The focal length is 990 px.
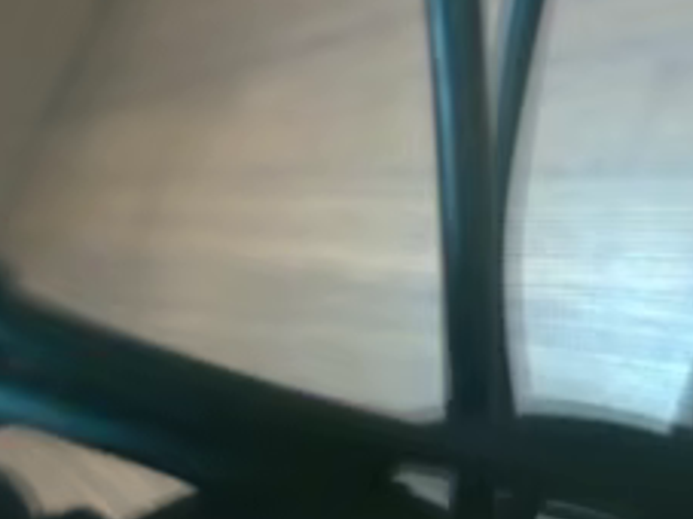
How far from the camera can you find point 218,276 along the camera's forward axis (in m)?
0.548

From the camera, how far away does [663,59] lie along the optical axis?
14.32 inches

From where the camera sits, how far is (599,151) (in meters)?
0.369

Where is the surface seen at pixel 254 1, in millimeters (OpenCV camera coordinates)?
(-54, -162, 649)

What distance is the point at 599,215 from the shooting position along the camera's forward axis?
356mm

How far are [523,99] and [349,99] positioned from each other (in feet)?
0.421

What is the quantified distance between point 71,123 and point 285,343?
0.404 meters

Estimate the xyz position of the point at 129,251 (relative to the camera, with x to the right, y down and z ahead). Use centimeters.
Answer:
(-13.1, -0.4, 64.0)

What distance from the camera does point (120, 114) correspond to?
0.738 m

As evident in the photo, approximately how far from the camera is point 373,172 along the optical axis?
18.76 inches

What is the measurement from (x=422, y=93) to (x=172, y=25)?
319 millimetres

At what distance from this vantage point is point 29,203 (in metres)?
0.809

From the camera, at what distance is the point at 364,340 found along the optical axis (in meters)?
0.429

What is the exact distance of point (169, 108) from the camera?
68.4 cm

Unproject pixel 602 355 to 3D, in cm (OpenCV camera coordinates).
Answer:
(8.8, 3.3, 32.9)
